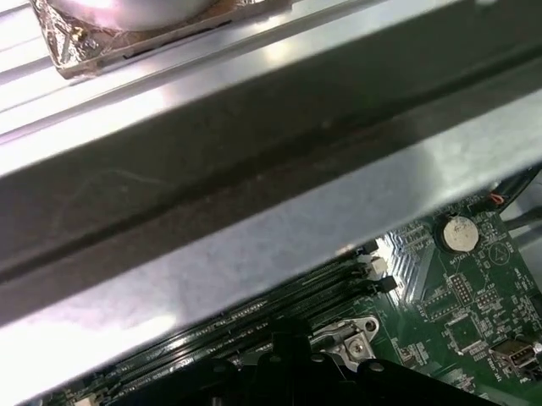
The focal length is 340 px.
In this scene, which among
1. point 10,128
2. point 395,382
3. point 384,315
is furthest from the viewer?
point 10,128

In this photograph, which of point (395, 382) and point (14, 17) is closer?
point (395, 382)

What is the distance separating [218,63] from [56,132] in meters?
0.110

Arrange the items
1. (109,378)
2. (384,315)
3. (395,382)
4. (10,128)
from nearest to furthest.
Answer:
1. (395,382)
2. (109,378)
3. (384,315)
4. (10,128)

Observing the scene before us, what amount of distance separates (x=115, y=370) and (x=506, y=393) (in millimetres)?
205

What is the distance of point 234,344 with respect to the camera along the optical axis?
172mm

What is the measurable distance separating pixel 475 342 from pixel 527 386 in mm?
35

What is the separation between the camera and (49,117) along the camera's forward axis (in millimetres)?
208

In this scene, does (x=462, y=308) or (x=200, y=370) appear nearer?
(x=200, y=370)

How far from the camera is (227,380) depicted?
99 mm

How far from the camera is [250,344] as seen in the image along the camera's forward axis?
6.63 inches

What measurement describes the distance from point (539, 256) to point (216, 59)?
0.784ft

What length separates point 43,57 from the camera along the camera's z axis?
0.704 feet

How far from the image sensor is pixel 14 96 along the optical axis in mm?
210

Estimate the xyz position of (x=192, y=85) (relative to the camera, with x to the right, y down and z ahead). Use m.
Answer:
(-0.049, -0.077, 0.211)

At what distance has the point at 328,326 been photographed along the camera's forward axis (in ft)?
0.574

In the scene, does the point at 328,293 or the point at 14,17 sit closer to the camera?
the point at 328,293

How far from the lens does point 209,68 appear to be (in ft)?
0.705

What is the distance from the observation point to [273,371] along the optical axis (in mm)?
101

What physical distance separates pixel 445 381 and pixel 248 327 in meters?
0.109

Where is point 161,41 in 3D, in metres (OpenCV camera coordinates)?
(-0.071, -0.108, 0.216)

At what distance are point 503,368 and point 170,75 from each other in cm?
26.0

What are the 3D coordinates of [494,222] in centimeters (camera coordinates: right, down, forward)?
(12.9, 0.9, 19.1)
